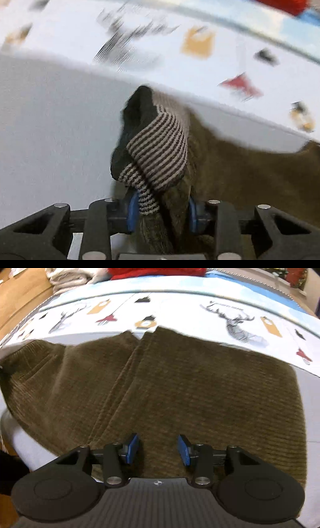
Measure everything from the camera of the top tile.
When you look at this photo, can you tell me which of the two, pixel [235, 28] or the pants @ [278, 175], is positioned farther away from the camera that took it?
pixel [235, 28]
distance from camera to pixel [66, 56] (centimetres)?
approximately 38.2 centimeters
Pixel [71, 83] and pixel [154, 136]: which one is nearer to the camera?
pixel [154, 136]
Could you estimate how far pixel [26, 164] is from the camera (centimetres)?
approximately 25.2 centimeters
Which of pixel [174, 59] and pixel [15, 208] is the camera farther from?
pixel [174, 59]
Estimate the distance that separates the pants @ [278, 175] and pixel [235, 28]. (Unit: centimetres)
approximately 45.3 centimeters
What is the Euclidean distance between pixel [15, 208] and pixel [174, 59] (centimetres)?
approximately 35.7 centimeters
